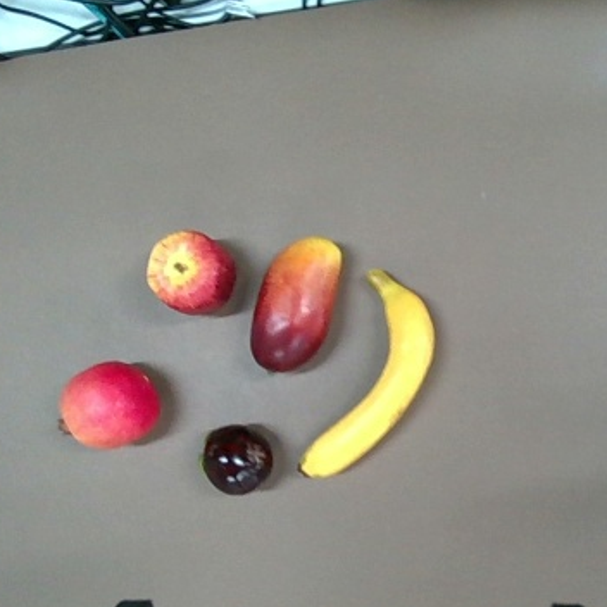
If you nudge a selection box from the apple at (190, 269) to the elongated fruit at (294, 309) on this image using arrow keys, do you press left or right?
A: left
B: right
B: right
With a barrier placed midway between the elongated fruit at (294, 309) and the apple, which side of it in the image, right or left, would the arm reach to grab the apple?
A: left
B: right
A: left
